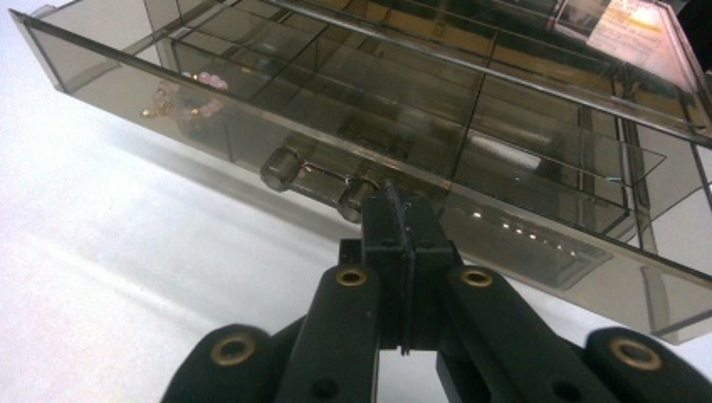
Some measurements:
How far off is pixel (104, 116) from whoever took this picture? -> ~229 mm
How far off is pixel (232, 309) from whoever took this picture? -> ~167 mm
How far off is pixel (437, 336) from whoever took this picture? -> ~81 mm
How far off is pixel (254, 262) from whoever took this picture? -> ~183 mm
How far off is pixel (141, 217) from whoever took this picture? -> ~190 mm
